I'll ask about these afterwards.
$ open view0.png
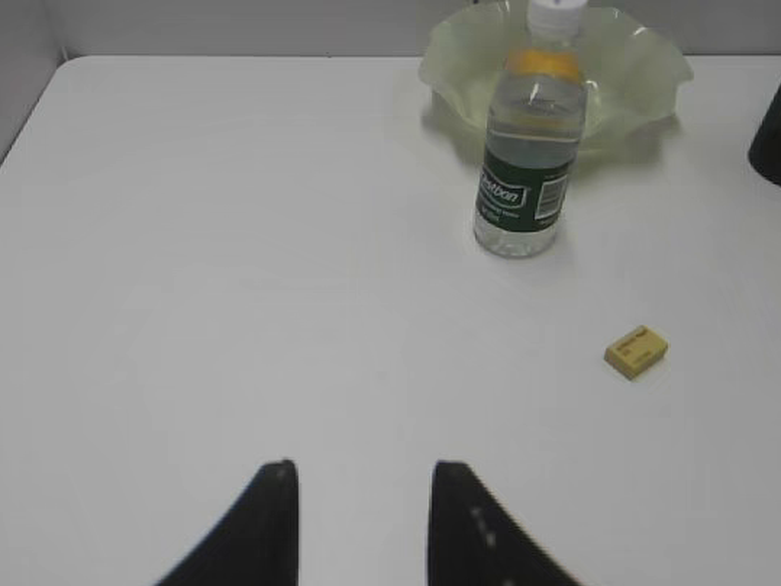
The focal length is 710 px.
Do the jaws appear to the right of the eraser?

no

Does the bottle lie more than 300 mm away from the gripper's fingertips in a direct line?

yes

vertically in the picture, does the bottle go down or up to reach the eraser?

down

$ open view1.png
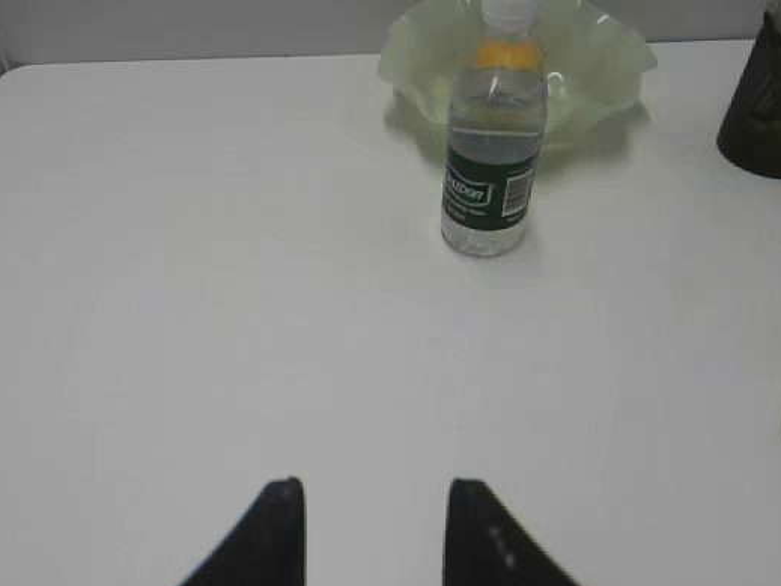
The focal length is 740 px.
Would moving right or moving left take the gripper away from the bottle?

left

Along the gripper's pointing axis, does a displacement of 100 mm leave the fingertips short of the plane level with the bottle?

yes

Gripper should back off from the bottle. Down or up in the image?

down

